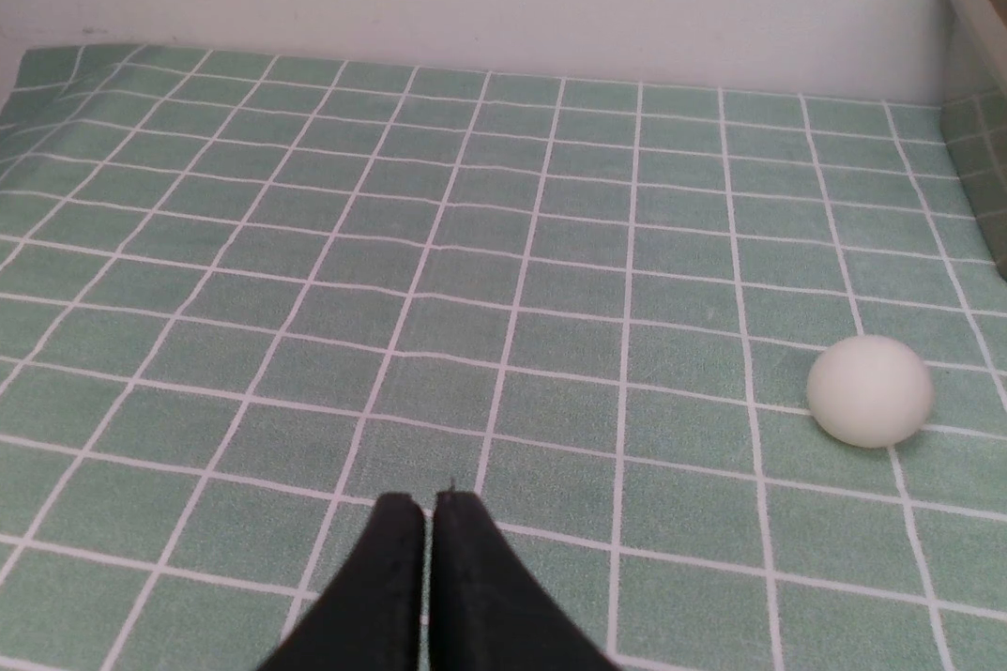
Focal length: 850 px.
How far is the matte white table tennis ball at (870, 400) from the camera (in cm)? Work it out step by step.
Real span ≈ 3.8 cm
Opposite edges: (870, 335), (870, 448)
Span in the image = 448 - 335 = 113 px
Depth = focal length × real span / span in the image = 850 × 3.8 / 113 = 28.6 cm
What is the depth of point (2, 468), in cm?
29.0
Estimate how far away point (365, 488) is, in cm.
28.3
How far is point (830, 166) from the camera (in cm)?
43.1
